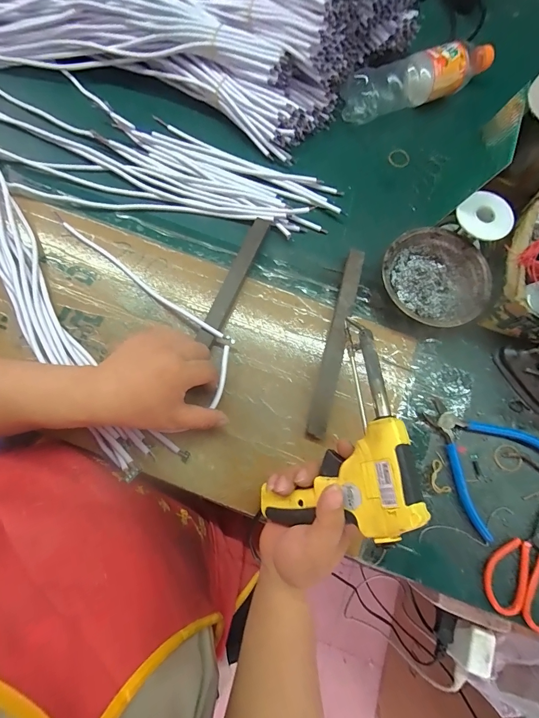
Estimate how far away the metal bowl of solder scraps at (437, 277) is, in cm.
42.0
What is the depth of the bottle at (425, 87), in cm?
49.5
